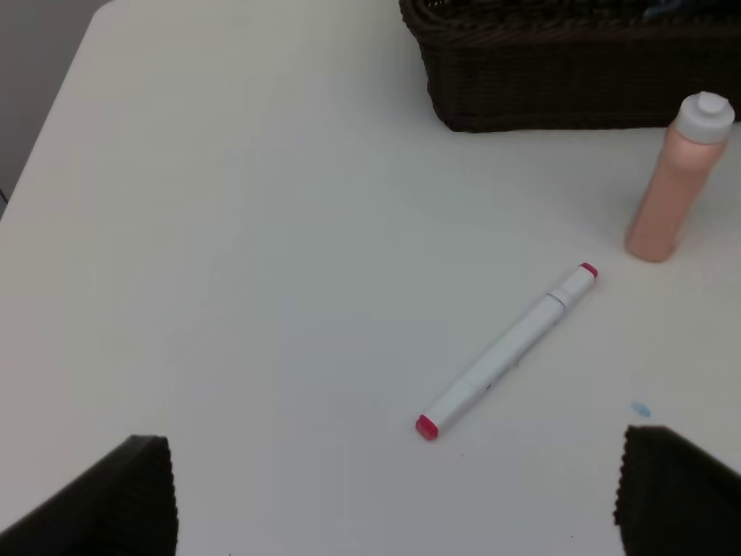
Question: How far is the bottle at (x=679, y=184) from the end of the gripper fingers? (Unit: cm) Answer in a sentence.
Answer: Distance from the claw tips to the bottle at (x=679, y=184) is estimated at 35.2 cm.

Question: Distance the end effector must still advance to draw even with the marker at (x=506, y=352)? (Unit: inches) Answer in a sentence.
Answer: Projected onto the approach axis, the distance from the fingertips to the marker at (x=506, y=352) comes to 10.5 in.

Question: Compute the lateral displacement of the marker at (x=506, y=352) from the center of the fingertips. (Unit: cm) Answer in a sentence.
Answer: The off-center distance of the marker at (x=506, y=352) from the gripper centerline is 7.6 cm to the right.

